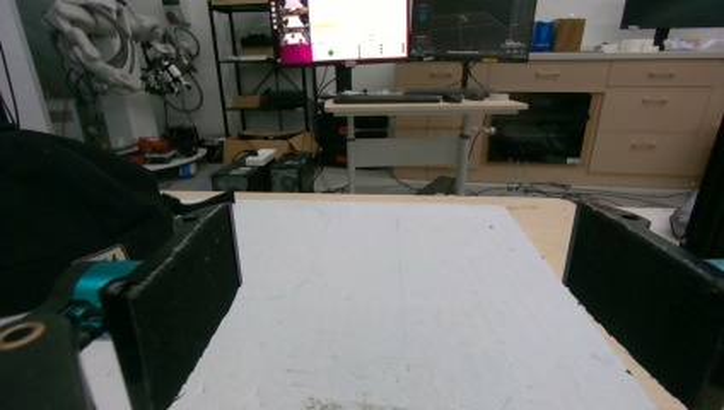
Need to know the nearer one: the point at (420, 369) or the wall screen @ (340, 29). Answer in a sentence.
I'd say the point at (420, 369).

If I'm looking through this camera, how far away is the point at (542, 386)? Tell me briefly.
Estimated at 0.190 m.

depth of the point at (472, 209)
Tell me briefly.
Depth: 0.421 m.

For this image, determine the depth of the point at (35, 197). Answer in a sentence.
The depth is 0.266 m.

How far from the wall screen @ (340, 29) is the point at (321, 29)? Tell me briefly.
0.084 m or so.

the point at (566, 197) vs the point at (301, 40), which is further away
Answer in a sentence.
The point at (566, 197) is further away.

What distance separates the point at (472, 209) from the point at (35, 197)? Tell me briefly.
Close to 0.393 m.

